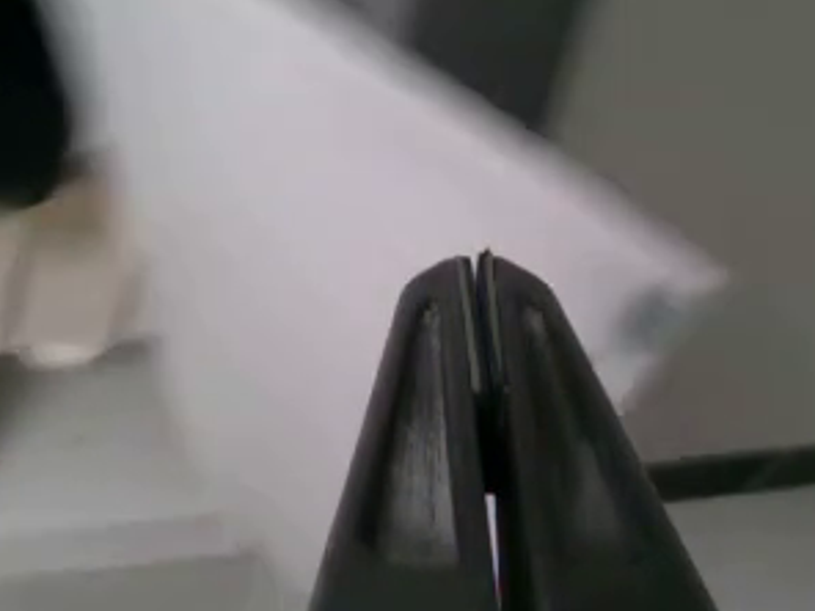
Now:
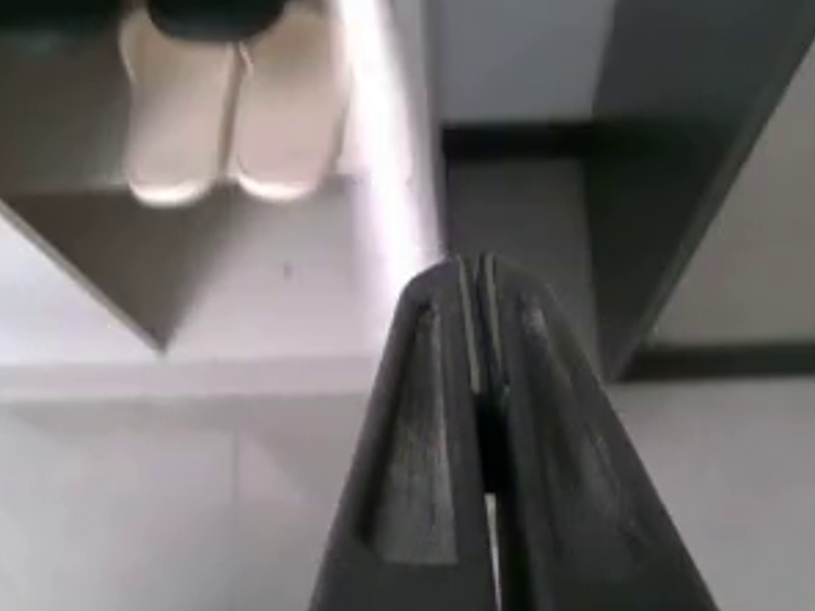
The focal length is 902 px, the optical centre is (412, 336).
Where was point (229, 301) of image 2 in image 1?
[19, 475]
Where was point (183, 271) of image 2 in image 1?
out of view
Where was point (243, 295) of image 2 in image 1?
[34, 468]
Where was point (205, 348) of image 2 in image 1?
out of view
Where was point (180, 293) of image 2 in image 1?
out of view
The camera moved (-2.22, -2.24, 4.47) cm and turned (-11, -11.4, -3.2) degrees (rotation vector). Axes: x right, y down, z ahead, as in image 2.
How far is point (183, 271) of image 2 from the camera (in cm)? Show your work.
Match in image 1: out of view, so can't triangulate
Estimated depth: about 96.1 cm
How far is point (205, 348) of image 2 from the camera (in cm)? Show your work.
Match in image 1: out of view, so can't triangulate
Estimated depth: about 93.6 cm
